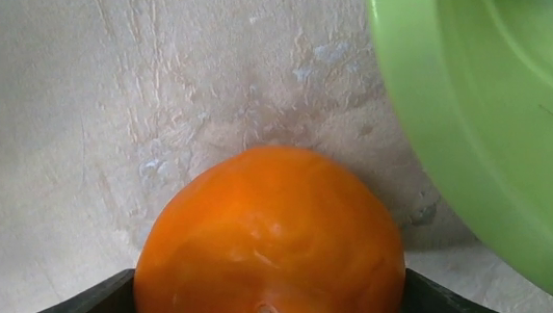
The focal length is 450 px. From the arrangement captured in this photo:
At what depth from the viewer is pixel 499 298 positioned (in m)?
0.158

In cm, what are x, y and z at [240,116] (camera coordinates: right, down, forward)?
(-1.2, -1.4, 15.7)

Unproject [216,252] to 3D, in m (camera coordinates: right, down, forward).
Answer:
(-0.015, 0.024, 0.113)

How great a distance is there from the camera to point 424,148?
0.067 metres

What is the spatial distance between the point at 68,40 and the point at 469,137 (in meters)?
0.149

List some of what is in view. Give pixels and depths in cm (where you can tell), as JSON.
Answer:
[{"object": "orange fruit", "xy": [269, 274], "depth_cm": 10.9}, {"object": "bowl", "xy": [491, 125]}]

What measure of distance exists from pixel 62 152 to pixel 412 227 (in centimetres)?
14.1

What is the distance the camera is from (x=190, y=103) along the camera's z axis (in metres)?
0.161

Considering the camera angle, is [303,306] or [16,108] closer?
[303,306]

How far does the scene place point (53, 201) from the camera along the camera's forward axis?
19.8 centimetres

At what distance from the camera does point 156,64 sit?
158 millimetres

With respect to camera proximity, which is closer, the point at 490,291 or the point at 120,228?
the point at 490,291

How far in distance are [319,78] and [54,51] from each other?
10.0 centimetres

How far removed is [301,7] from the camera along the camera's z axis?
0.138 metres

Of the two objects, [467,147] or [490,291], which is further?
[490,291]

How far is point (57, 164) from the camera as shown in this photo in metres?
0.189

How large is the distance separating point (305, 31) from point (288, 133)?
0.034 m

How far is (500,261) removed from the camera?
15.2 centimetres
